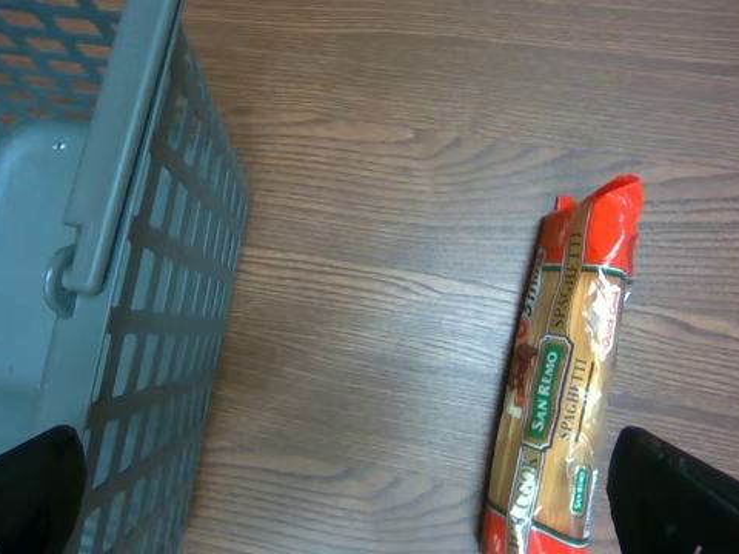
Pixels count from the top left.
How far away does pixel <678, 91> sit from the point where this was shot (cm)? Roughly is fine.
43 cm.
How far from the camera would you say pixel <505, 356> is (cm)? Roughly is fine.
40 cm.
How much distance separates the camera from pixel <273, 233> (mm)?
423 mm.
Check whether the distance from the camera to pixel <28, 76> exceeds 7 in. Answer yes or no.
Yes.
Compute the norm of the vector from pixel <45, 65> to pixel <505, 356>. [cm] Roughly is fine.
40 cm.
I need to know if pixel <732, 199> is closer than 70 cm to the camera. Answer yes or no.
Yes.
